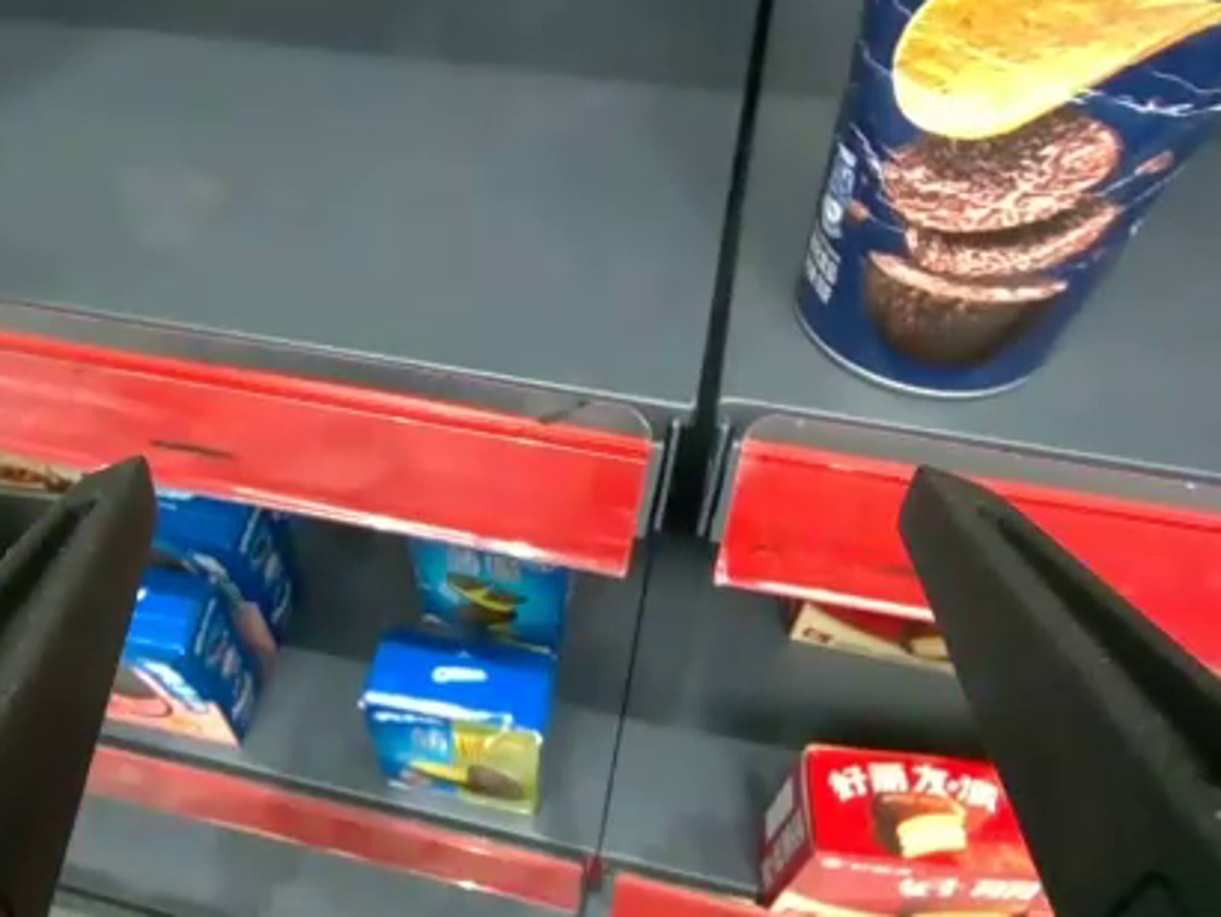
Distance (the blue box at <454, 704>, the dark blue can at <1037, 102>) (inches):
15.0
width of the blue box at <454, 704> in scene (inches):
3.8
farther of the dark blue can at <1037, 102> and the red box at <891, 832>:
red box
